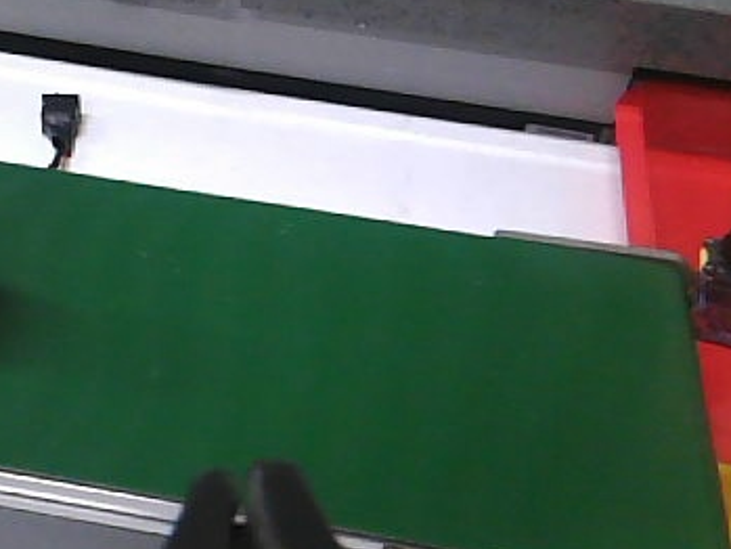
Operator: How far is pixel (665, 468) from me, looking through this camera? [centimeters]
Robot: I'd say 36.3 centimeters.
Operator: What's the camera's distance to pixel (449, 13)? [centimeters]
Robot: About 54.9 centimeters from the camera.
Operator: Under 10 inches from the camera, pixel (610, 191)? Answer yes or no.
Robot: No
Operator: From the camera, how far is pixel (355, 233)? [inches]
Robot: Around 16.6 inches.
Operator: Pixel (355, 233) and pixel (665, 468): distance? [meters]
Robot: Best guess: 0.144 meters.
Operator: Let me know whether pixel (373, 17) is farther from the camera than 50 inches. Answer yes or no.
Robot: No
